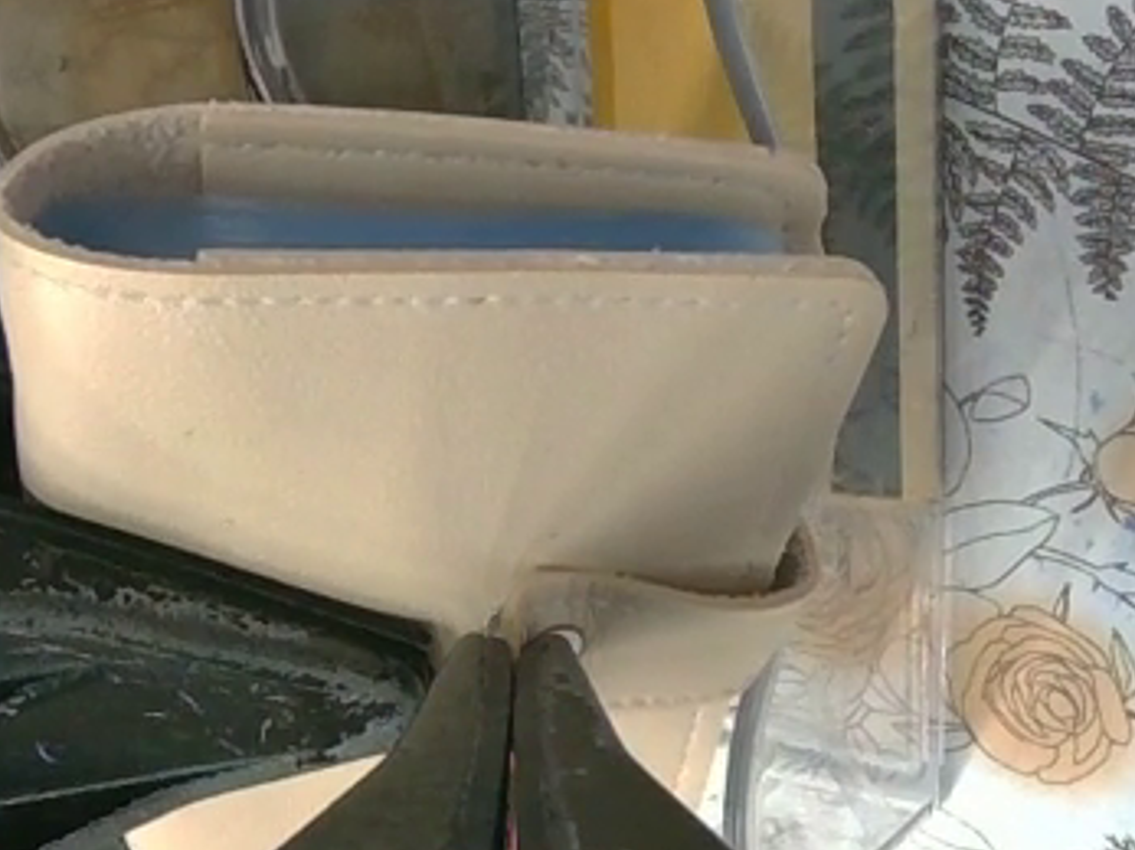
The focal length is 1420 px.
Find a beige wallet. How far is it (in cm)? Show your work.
Pixel: (502, 436)
Opposite edges: (29, 148), (804, 505)
Size in the image = sqrt((804 - 29)^2 + (505 - 148)^2) = 853 px
Physical size ≈ 7.6 cm
Distance = focal length * physical size / size in the image = 1420 * 7.6 / 853 = 12.7 cm
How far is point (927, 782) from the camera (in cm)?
22.6
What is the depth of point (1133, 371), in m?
0.191
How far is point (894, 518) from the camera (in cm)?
21.8
